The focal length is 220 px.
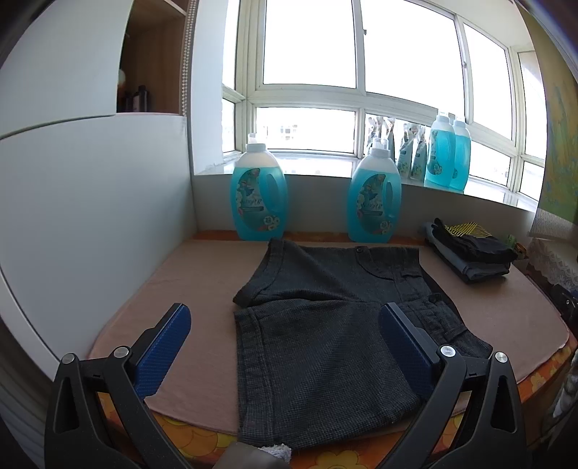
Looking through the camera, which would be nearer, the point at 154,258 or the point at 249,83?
the point at 154,258

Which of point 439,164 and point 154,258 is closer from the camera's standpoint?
point 154,258

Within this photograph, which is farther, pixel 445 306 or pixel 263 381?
pixel 445 306

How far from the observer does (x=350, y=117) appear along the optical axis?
1.208m

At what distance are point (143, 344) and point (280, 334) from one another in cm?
26.4

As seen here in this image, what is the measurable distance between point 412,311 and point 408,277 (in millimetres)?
133

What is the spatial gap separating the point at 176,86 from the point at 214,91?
241mm

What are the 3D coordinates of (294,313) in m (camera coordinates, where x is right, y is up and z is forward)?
(0.015, -0.116, 0.331)

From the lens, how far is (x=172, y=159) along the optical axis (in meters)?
0.532

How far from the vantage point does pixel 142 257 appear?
438 mm

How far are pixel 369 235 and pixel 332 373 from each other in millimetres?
459

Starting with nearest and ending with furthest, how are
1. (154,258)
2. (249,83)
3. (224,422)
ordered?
(224,422)
(154,258)
(249,83)

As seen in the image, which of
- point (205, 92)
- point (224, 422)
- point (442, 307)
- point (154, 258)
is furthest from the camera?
point (205, 92)

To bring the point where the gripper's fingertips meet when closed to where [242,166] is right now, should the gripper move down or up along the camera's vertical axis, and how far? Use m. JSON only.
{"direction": "up", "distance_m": 0.232}

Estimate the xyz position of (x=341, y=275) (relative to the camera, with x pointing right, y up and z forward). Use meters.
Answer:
(0.120, -0.078, 0.457)

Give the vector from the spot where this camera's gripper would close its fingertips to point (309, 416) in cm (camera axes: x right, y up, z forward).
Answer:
(2.7, -16.2, 5.7)

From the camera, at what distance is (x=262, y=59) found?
1.037 m

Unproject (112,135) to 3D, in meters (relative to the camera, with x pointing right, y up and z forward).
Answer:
(-0.331, 0.200, 0.295)

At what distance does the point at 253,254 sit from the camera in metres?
0.566

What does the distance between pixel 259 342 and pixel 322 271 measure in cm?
20.4

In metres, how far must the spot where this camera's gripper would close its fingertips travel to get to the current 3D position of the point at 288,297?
0.245

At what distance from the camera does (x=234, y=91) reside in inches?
36.77

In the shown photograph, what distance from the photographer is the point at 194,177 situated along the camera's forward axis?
0.652 meters

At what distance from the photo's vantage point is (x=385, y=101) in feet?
3.592

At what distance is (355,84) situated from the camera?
1.085 m

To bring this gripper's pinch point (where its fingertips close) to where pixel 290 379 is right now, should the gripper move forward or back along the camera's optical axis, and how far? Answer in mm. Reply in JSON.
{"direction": "forward", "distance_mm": 107}

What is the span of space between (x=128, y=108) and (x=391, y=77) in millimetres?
1474
